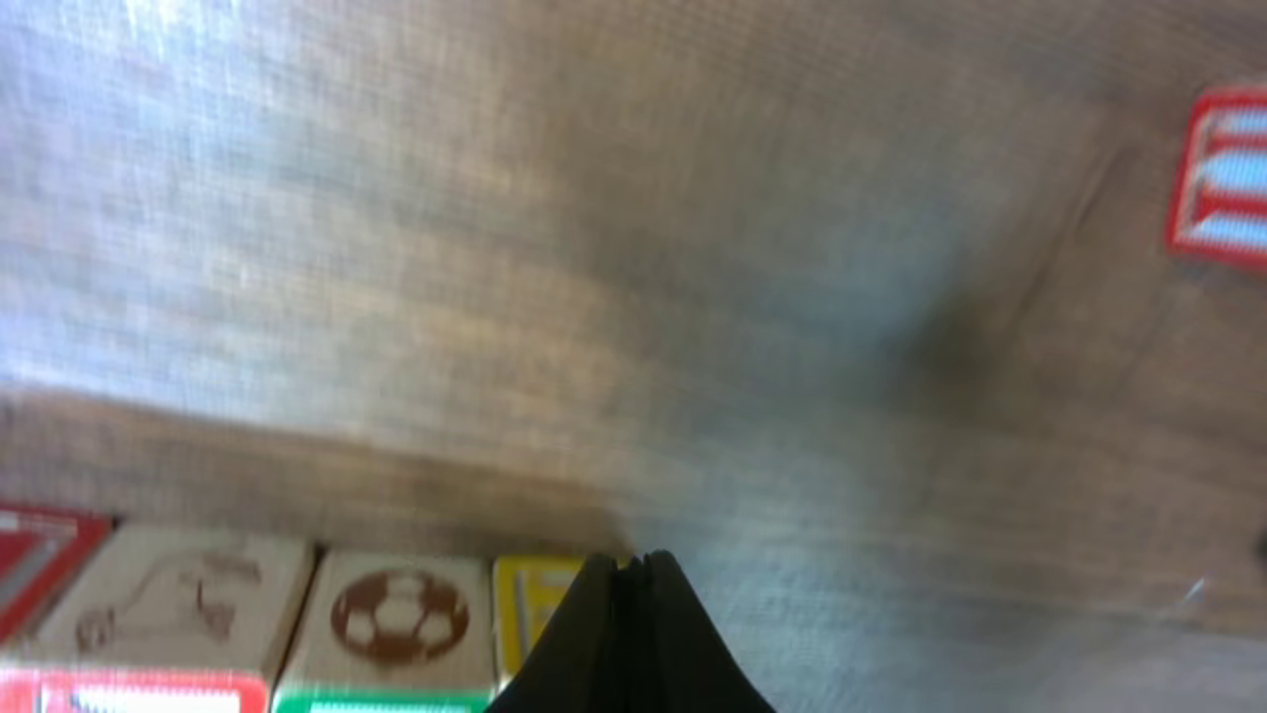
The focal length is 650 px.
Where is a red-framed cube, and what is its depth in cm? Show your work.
Pixel: (1226, 177)
Endpoints: (1216, 90), (1216, 258)
Span in pixels = 258 - 90 = 168 px
Real span ≈ 3.0 cm
Depth = focal length · real span / span in pixels = 650 · 3.0 / 168 = 11.6 cm
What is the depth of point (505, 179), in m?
0.10
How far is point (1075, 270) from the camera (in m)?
0.13
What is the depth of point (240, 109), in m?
0.09
